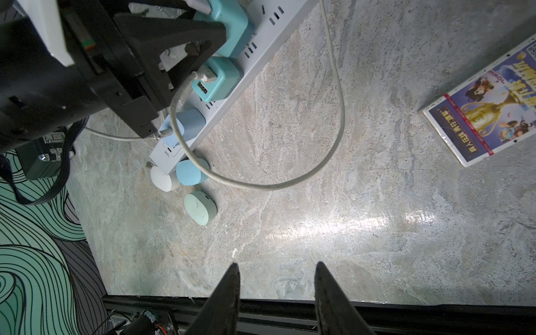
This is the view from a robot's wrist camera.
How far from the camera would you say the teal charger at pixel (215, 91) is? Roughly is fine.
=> About 22 centimetres
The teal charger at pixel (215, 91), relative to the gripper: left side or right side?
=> Left
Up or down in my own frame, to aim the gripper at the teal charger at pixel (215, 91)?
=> Up
